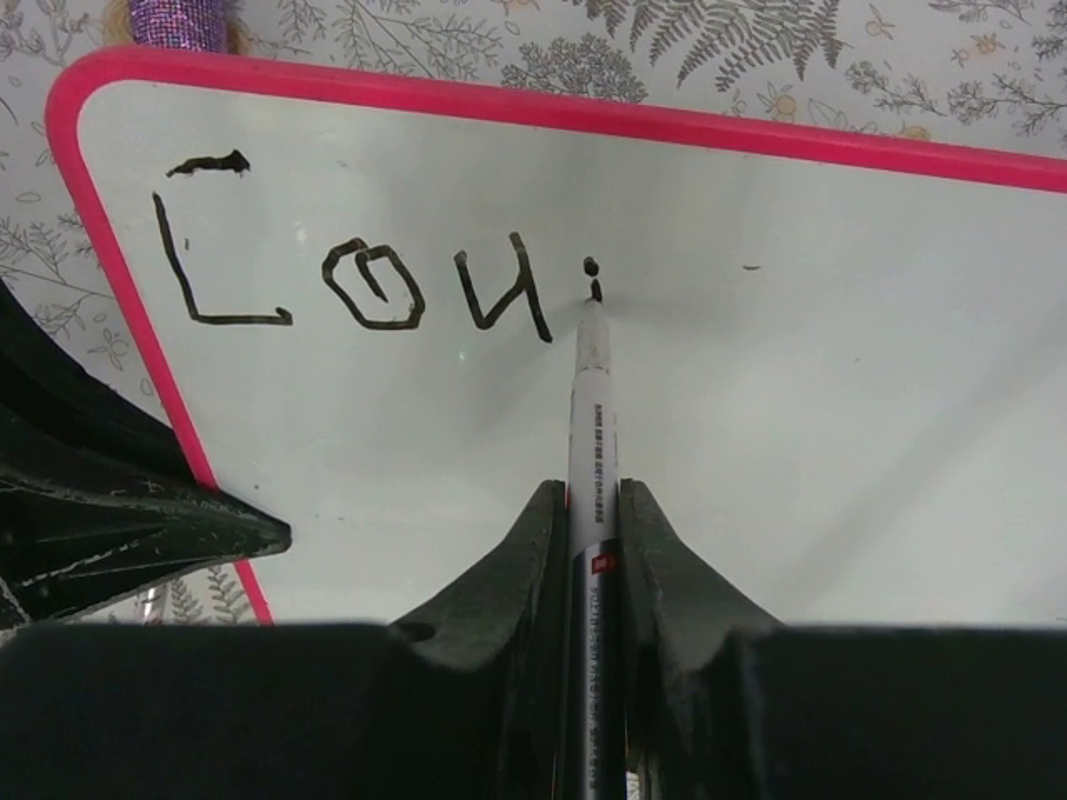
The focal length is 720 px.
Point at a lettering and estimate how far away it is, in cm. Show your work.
Location: (367, 254)
Opposite edges: (341, 245), (413, 329)
Size in pixels = sqrt((413 - 341)^2 + (329 - 245)^2) = 111 px
Physical size: about 2.8 cm
Distance from the camera = focal length * physical size / size in pixels = 720 * 2.8 / 111 = 18.2 cm
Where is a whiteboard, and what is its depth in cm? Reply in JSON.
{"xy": [956, 367], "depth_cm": 19.4}
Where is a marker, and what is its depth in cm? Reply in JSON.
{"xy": [592, 745], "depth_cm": 9.1}
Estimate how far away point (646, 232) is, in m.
0.17
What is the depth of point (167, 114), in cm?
15.4
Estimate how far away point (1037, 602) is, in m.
0.28
